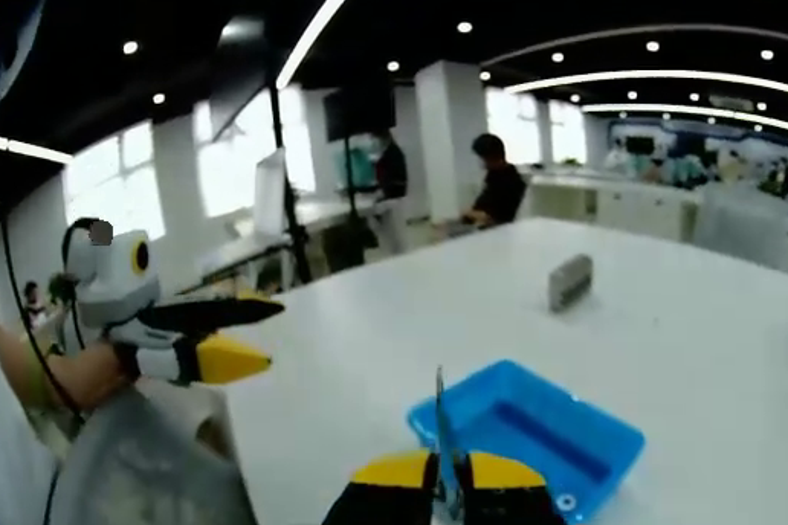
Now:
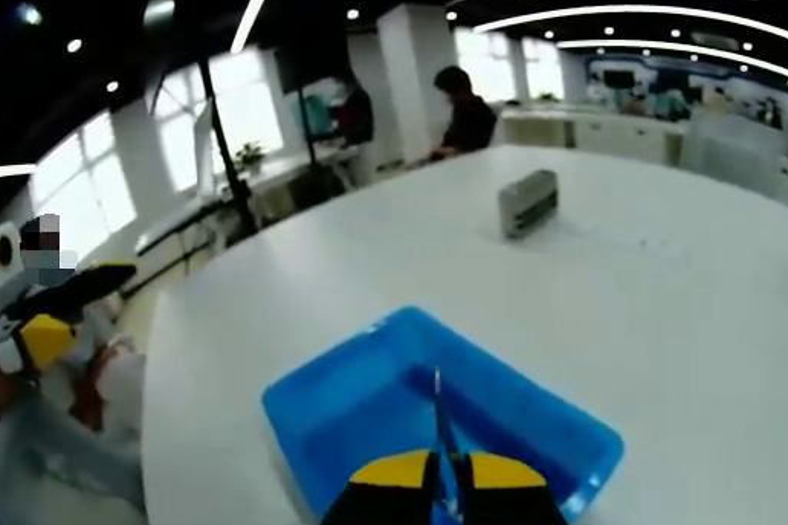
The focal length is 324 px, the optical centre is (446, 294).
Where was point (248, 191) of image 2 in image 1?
[306, 237]
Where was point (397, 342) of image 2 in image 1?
[491, 386]
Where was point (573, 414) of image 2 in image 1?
[614, 425]
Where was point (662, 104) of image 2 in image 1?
[679, 169]
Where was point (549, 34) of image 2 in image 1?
[575, 97]
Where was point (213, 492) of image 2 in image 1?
[332, 495]
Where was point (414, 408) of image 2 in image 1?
[501, 431]
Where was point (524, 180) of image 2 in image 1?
[568, 264]
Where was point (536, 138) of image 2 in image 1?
[559, 204]
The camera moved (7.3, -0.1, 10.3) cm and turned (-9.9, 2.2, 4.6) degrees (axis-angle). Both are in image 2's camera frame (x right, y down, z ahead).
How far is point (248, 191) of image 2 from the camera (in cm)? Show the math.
Same point in image 1: (306, 237)
Lens distortion: too large to triangulate
Depth ≈ 75.7 cm
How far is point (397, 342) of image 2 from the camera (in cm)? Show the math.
Same point in image 1: (491, 386)
Lens distortion: small
With the camera's turn undone = (491, 386) rotated by (9.9, -2.2, -4.6) degrees = (482, 324)
Shift in x = 482 - 397 = 85 px
Pixels from centre = 482 - 446 = 36 px
Depth = (focal length · move right - pixels from centre · move ahead) / shift = (324 · 7.3 - 36 · 10.3) / 85 = (2365.2 - 370.8) / 85 = 1994.4 / 85 = 23.5 cm
